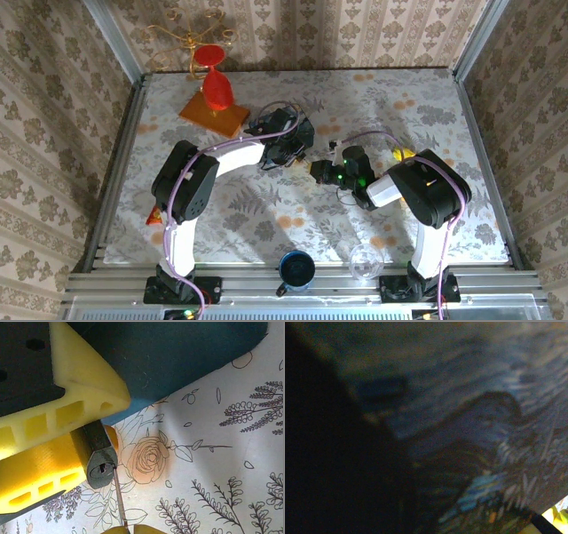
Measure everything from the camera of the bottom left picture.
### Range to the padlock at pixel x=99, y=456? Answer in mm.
91 mm from the camera.

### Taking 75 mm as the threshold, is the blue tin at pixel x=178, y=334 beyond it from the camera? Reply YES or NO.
YES.

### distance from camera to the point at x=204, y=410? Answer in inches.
Around 4.9 in.

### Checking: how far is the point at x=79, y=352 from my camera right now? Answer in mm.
It's 89 mm away.

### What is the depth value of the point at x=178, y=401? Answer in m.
I'd say 0.138 m.

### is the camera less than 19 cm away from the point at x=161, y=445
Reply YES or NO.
YES.

